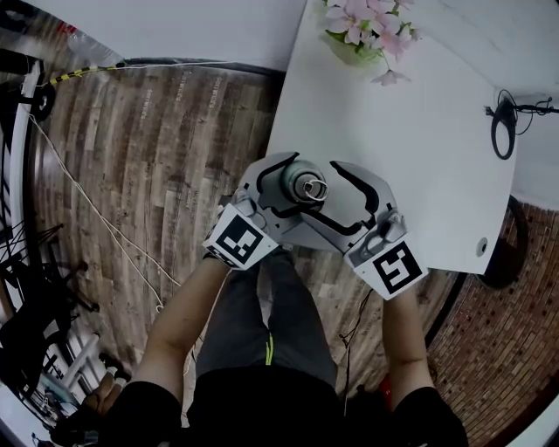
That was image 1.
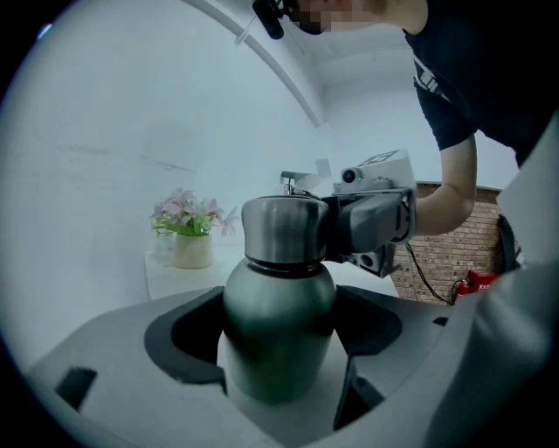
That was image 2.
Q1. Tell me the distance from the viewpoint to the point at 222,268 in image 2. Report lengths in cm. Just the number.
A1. 30.1

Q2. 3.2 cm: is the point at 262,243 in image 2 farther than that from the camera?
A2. Yes

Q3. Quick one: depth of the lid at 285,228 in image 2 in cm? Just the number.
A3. 7.4

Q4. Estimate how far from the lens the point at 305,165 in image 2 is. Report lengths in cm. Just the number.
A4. 121.6

